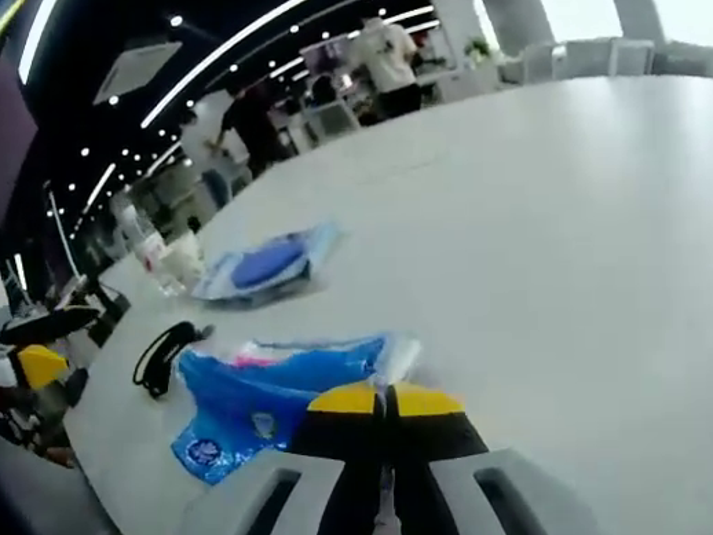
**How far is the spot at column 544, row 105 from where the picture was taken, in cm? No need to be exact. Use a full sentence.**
Measured from the camera, the spot at column 544, row 105 is 48 cm away.

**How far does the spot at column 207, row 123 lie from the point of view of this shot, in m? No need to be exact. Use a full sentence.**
The distance from the camera to the spot at column 207, row 123 is 2.94 m.

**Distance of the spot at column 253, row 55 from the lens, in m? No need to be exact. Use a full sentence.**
The spot at column 253, row 55 has a depth from the camera of 4.17 m.

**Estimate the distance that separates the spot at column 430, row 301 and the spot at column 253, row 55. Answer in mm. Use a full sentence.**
The Euclidean distance from the spot at column 430, row 301 to the spot at column 253, row 55 measures 5959 mm.

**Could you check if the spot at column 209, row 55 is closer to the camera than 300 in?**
Yes

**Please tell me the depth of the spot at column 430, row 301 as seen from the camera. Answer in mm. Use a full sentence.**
Looking through the camera, the spot at column 430, row 301 is about 199 mm away.

